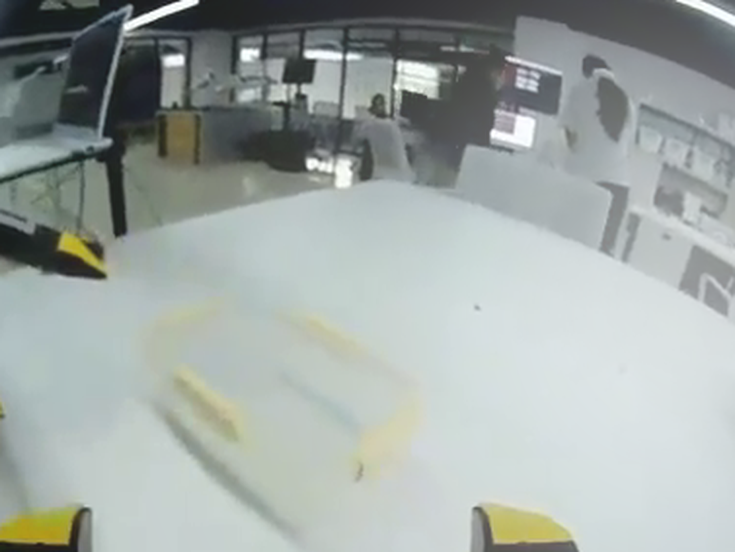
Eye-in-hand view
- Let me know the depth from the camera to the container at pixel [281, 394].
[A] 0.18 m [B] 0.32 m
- B
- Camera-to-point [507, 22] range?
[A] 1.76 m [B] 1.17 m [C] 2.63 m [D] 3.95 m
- D
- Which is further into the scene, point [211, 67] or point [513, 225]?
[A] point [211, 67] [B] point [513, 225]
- A
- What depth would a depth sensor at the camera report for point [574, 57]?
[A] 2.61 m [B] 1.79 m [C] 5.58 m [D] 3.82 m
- D
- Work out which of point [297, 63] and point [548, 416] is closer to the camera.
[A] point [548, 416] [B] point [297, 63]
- A
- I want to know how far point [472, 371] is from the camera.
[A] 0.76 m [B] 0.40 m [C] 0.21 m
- B
